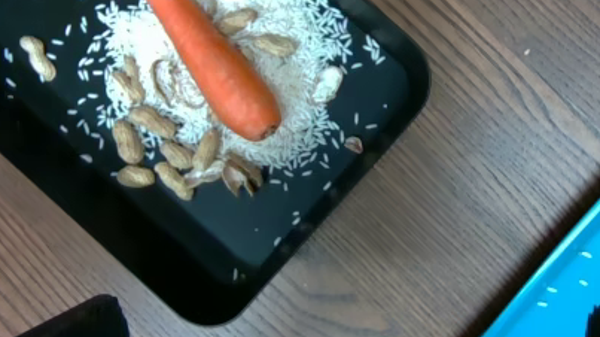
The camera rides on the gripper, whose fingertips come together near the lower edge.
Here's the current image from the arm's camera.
The carrot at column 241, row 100 is positioned to the gripper's left.
Only counting the approach direction, the carrot is forward of the fingertip plane by 0.153 meters.
